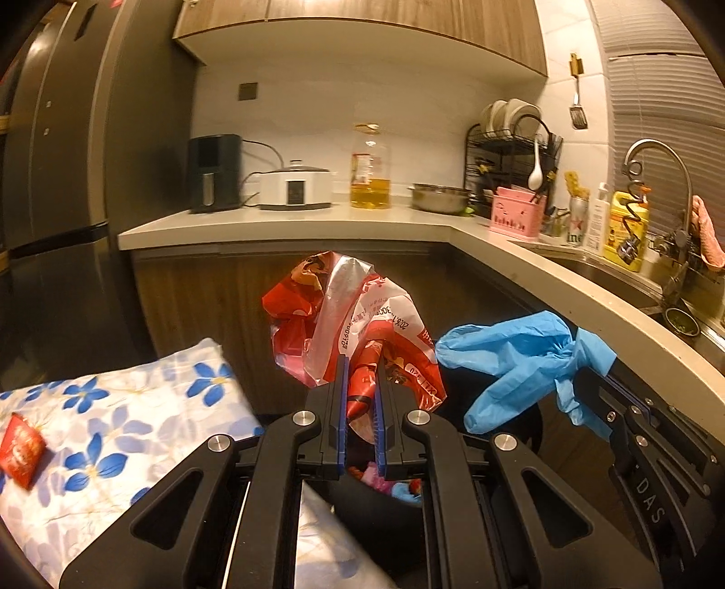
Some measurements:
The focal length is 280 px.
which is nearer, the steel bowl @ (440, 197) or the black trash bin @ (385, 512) The black trash bin
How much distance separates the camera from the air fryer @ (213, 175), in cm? About 83.6 cm
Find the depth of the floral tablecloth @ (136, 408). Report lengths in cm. About 26.8 cm
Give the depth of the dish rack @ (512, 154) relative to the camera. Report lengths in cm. About 88.4 cm
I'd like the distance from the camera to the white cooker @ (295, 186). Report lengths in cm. About 85.4 cm
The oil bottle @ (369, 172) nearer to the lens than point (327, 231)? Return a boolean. False
